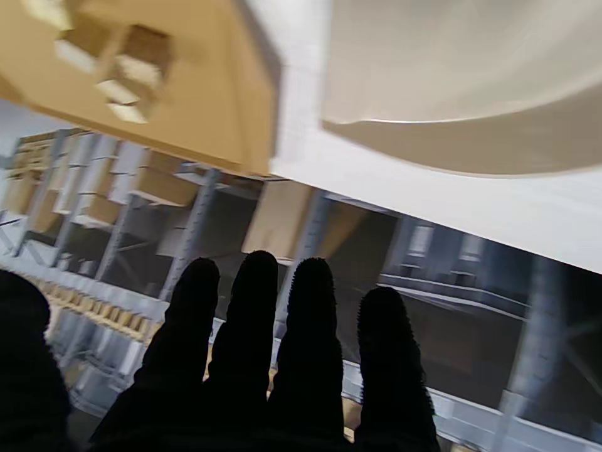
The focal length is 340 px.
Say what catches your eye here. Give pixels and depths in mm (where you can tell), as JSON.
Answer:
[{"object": "dustpan", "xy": [465, 75], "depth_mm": 238}, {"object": "blocks", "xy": [120, 82]}]

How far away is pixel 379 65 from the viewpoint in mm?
250

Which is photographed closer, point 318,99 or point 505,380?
point 318,99

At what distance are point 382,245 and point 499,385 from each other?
9.73 inches

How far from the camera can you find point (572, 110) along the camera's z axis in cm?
24.2

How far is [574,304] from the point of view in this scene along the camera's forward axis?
53.9 centimetres

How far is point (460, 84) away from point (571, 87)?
60mm

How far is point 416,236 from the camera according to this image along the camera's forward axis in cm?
55.2

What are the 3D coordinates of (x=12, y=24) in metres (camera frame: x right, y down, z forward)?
(-0.236, -0.166, 0.253)

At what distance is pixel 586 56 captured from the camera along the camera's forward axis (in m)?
0.20

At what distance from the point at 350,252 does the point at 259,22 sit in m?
0.38

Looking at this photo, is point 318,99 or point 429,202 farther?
point 429,202

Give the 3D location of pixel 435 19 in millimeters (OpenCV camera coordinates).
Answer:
(75, -116, 205)

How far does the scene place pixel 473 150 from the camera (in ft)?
0.97

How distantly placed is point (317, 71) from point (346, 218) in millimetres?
317

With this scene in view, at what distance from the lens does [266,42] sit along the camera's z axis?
24.9 cm

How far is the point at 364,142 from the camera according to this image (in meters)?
0.33

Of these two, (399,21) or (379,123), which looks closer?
(399,21)
